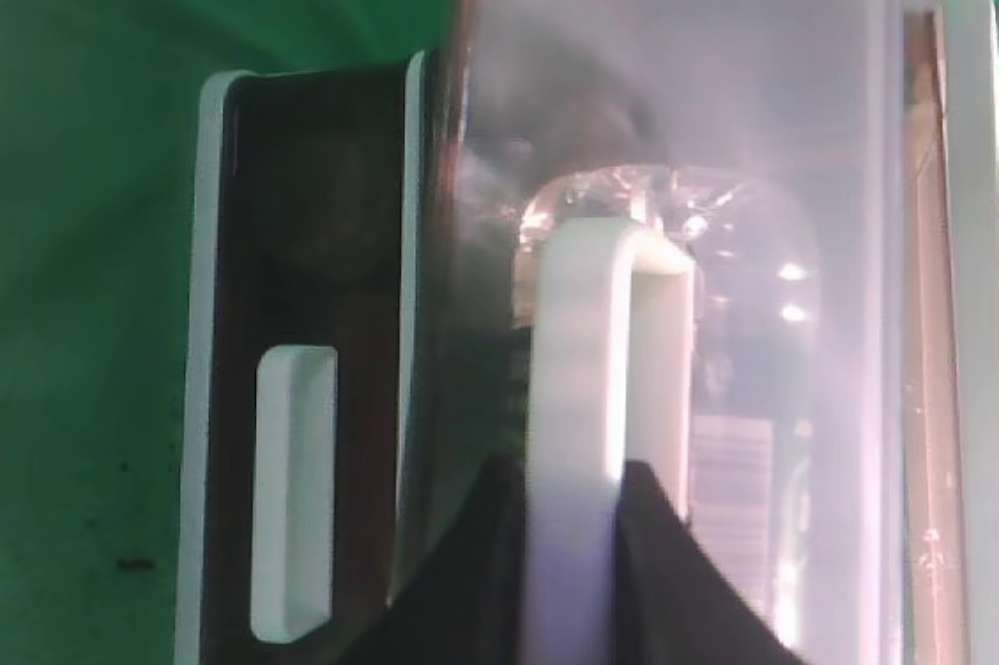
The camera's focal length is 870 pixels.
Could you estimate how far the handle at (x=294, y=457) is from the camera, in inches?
11.3 inches
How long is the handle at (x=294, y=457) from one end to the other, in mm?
93 millimeters
